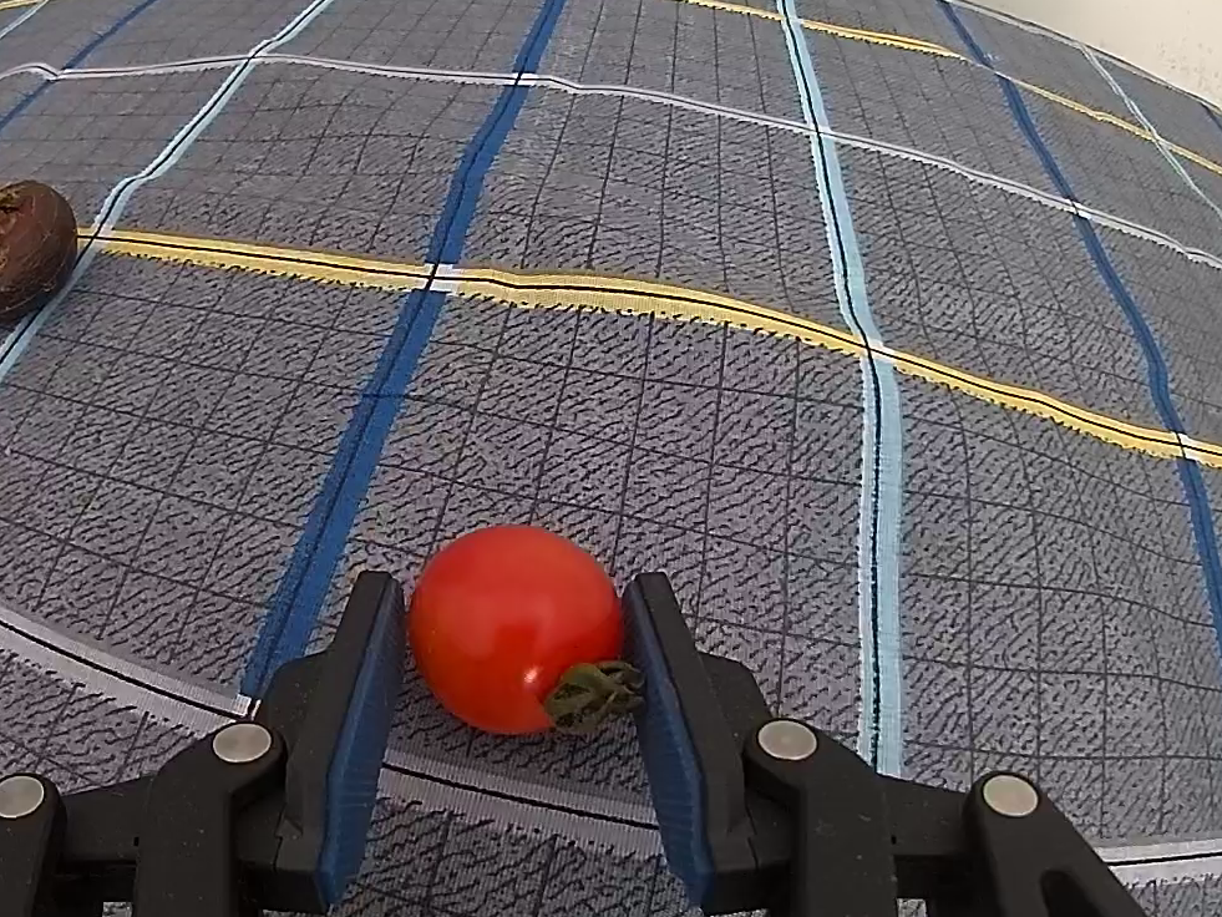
I need the width of the red tomato at pixel (x=511, y=604). (in centimeters) -> 2.9 centimetres
In three-dimensional space, how far apart are the red tomato at pixel (x=511, y=604) and the dark brown fruit at pixel (x=13, y=251) (centimeters)? -> 15.8 centimetres
Depth to the dark brown fruit at pixel (x=13, y=251), please. (in centimeters) -> 16.5 centimetres
